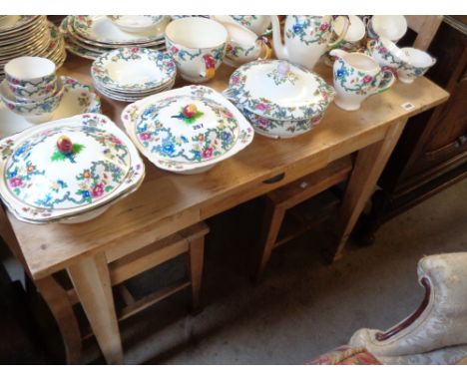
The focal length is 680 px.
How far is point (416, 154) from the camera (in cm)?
184.5
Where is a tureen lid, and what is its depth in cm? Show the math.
Position in the image: (279, 90)
Opposite edges: (229, 82), (332, 99)
Apparent size = √((332 - 229)² + (99 - 82)²) = 104 px
True size ≈ 21.3 cm
Depth = focal length · true size / apparent size = 680 · 21.3 / 104 = 139.3 cm
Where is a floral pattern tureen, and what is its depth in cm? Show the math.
Position in the image: (187, 129)
Opposite edges: (124, 124), (252, 133)
Apparent size = √((252 - 124)² + (133 - 124)²) = 128 px
True size ≈ 24.3 cm
Depth = focal length · true size / apparent size = 680 · 24.3 / 128 = 129.1 cm
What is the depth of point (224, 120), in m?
1.308
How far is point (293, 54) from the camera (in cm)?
147.9
